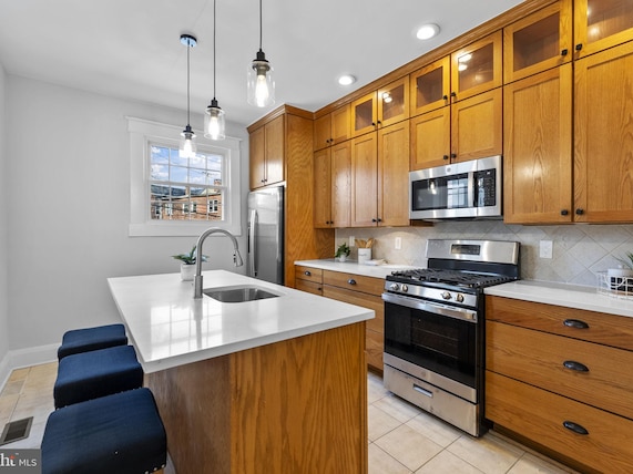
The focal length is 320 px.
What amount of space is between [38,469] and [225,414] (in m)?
0.52

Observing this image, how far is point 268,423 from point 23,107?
3607mm

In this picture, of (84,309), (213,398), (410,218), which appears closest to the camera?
(213,398)

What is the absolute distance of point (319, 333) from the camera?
1.22m

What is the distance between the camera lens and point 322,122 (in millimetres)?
3629

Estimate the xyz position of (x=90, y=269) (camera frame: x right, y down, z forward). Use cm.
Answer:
(-227, 33, 322)

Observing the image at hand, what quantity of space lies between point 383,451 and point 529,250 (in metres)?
1.66

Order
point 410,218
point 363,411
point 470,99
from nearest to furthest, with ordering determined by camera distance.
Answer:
point 363,411
point 470,99
point 410,218

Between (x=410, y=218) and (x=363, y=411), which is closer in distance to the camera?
(x=363, y=411)

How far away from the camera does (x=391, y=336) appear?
7.85ft

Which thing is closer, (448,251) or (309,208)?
(448,251)

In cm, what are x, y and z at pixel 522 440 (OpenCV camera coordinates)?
(119, 117, 183)

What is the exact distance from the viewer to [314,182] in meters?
3.72

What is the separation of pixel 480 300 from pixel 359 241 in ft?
5.62

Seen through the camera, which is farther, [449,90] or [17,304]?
[17,304]

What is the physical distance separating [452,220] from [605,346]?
55.8 inches

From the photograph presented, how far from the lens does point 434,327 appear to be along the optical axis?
83.3 inches

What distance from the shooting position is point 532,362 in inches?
67.1

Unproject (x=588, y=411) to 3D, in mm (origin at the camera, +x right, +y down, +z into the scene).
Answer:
(1302, 838, 1516)

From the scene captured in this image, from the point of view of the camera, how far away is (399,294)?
7.63ft

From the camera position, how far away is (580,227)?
2036mm

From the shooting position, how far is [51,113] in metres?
3.06

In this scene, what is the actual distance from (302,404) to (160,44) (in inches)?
104
